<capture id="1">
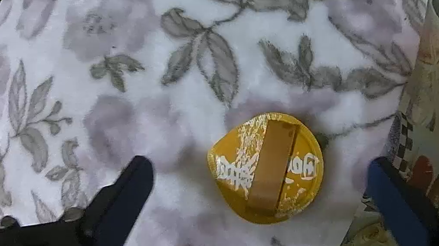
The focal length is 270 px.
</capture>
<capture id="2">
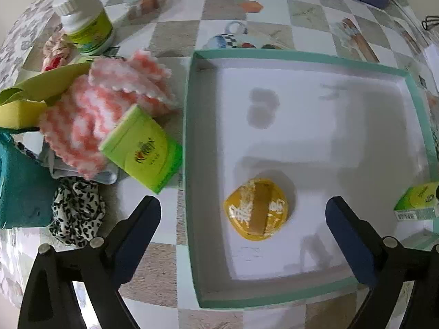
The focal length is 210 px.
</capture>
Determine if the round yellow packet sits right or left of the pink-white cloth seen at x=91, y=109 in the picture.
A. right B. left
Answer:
A.
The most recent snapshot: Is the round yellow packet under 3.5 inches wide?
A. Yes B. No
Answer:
A.
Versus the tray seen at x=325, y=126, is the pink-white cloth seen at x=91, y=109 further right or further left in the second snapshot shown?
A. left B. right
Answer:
A.
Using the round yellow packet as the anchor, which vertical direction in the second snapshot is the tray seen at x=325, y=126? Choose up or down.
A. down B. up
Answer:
B.
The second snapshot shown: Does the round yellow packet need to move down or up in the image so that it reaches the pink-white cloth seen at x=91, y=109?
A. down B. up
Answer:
B.
